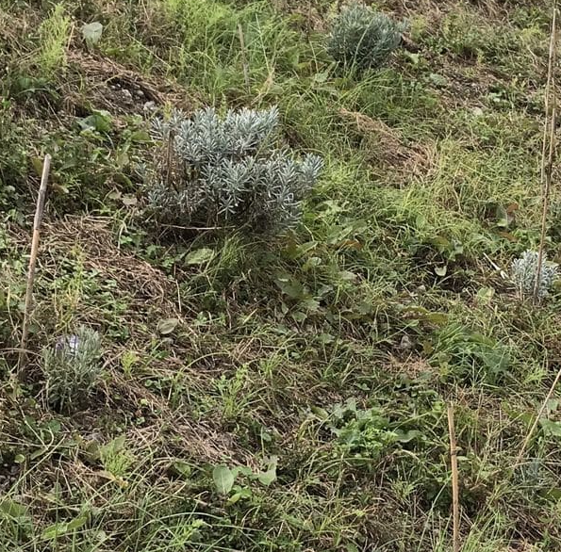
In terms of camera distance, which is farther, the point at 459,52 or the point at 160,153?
the point at 459,52

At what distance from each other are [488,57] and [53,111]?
3.10 meters

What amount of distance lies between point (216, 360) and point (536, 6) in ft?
15.6

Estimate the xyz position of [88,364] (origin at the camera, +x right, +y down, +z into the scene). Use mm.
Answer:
(-541, 246, 2546)

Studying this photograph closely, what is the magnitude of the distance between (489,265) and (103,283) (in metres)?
1.66

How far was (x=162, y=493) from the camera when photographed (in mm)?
2418

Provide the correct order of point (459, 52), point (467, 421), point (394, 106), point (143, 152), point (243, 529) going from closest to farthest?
point (243, 529), point (467, 421), point (143, 152), point (394, 106), point (459, 52)

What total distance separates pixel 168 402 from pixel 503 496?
1.04 metres

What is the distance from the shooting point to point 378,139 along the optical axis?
4310 millimetres

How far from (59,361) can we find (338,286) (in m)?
1.14

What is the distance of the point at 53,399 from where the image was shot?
2.53 metres

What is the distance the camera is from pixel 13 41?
3.58 meters

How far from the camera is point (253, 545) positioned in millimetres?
2410

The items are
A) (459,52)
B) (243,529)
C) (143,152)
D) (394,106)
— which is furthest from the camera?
(459,52)

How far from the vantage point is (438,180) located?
405 cm

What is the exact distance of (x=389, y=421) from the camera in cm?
290

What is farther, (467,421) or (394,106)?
(394,106)

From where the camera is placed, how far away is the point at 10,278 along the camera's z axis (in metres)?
2.78

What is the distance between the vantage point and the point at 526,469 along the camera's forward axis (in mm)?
2784

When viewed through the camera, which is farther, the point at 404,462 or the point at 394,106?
the point at 394,106

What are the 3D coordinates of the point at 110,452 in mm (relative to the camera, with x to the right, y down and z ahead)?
(-451, 469, 2422)

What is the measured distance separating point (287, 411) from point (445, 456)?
0.51m

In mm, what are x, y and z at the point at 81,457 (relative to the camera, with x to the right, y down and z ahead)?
(-533, 485, 2441)
